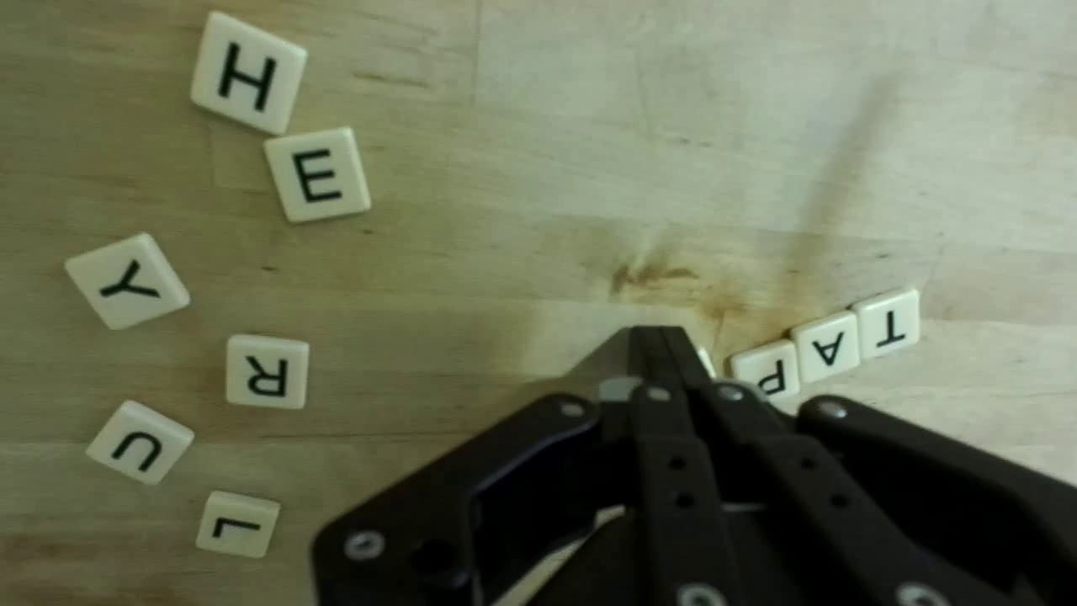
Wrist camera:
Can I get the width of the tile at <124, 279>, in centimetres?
Approx. 2.0 cm
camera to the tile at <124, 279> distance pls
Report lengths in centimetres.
Approx. 14.0 cm
